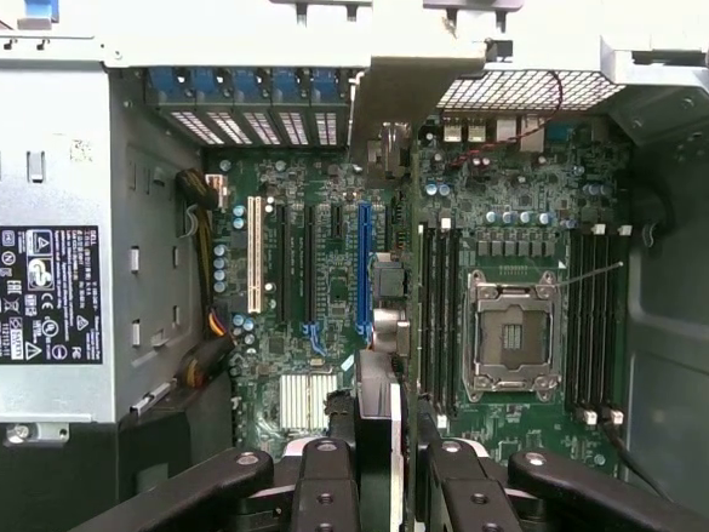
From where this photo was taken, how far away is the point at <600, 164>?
I'd say 369 millimeters.

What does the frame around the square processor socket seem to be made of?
Shiny metal

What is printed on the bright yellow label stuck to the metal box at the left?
The label on the metal box at the left is black, not yellow, and has white text and symbols.

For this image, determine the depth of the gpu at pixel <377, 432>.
About 119 millimeters from the camera.

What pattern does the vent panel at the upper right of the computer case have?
A grid of small holes

